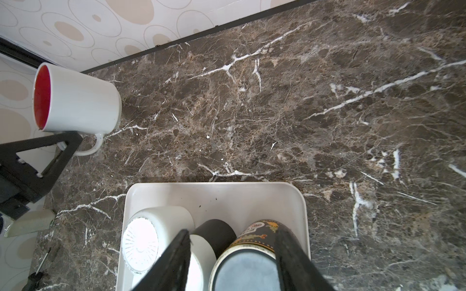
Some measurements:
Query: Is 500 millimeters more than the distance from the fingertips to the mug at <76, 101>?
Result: Yes
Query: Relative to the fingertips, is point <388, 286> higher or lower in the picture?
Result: Lower
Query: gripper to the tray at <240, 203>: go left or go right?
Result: Right
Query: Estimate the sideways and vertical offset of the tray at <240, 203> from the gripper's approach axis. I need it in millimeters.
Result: 16 millimeters right and 134 millimeters down
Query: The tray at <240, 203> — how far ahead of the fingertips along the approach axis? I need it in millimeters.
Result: 155 millimeters
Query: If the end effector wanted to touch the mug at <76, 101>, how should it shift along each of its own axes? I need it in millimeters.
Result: 203 millimeters left, 38 millimeters up and 156 millimeters forward
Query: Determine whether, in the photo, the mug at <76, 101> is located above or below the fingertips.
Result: Above
